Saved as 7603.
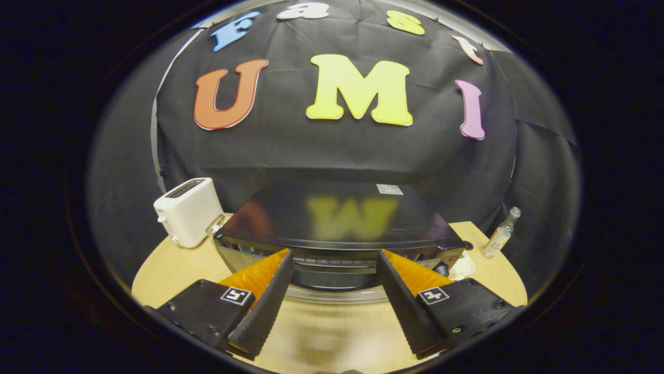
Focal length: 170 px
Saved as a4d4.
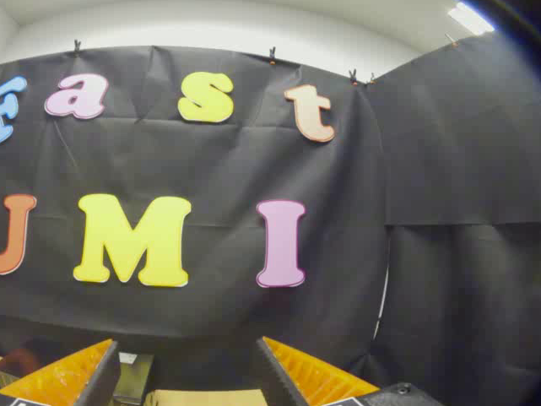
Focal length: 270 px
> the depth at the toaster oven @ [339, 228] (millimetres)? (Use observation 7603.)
198
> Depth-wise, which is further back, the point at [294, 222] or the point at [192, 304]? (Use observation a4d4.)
point at [294, 222]
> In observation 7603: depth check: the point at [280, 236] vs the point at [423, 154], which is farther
point at [423, 154]
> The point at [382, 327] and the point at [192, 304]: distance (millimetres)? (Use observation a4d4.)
760
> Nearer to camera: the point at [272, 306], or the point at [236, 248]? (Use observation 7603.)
point at [272, 306]
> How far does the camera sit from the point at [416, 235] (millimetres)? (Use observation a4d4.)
911
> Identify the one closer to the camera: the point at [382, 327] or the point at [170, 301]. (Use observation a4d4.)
point at [170, 301]
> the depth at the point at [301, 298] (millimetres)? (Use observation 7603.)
232
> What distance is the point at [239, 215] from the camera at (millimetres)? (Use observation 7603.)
210
